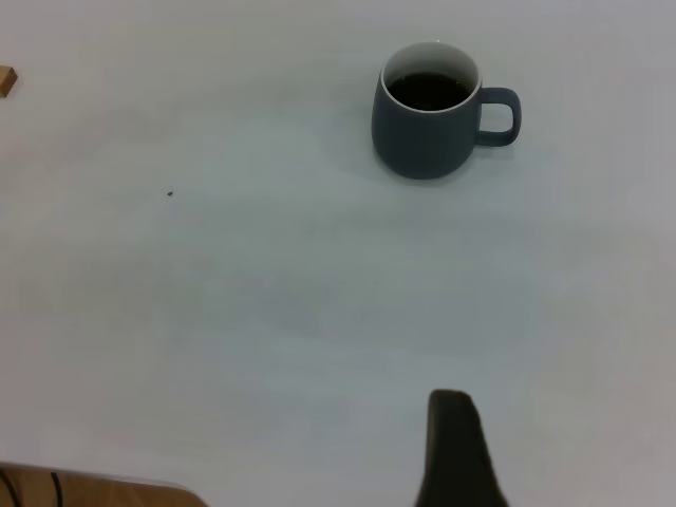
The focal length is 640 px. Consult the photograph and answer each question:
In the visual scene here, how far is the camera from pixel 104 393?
0.491 m

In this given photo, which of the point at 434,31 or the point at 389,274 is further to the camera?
the point at 434,31

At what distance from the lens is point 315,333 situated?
51.1cm

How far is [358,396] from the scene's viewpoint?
1.591 ft

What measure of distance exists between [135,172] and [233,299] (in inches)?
6.54

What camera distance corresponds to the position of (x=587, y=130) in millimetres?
609

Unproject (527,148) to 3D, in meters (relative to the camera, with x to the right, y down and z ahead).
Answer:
(0.181, -0.103, 0.600)

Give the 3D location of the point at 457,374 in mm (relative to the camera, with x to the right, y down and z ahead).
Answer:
(96, 88, 492)

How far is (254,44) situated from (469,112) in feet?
0.894

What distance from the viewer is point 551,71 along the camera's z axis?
64.7 cm

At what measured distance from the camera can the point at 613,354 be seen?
0.498m

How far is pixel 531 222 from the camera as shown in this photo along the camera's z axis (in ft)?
1.837

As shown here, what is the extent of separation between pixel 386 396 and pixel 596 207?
0.255 meters

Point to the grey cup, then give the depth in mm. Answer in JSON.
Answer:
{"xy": [428, 120], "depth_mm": 506}

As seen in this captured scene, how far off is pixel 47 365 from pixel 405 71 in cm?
38.3

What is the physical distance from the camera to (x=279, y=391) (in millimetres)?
488

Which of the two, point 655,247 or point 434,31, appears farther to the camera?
point 434,31
